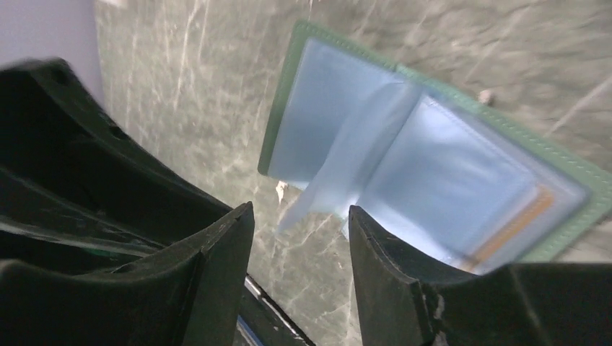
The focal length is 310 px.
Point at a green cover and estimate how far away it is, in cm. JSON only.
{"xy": [579, 169], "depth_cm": 11.8}
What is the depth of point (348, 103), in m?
0.185
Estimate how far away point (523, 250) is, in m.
0.136
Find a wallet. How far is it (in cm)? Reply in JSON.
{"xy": [383, 142], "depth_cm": 17.2}
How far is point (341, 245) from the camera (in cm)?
21.6
